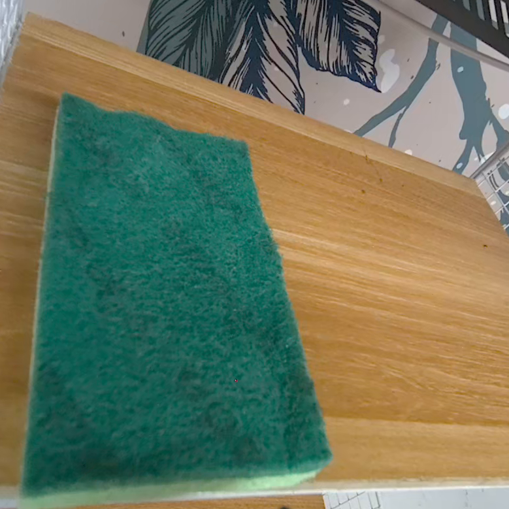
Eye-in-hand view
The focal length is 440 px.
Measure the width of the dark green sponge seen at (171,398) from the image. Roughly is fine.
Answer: approximately 7 centimetres
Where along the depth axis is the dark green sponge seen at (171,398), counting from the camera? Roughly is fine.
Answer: approximately 10 centimetres
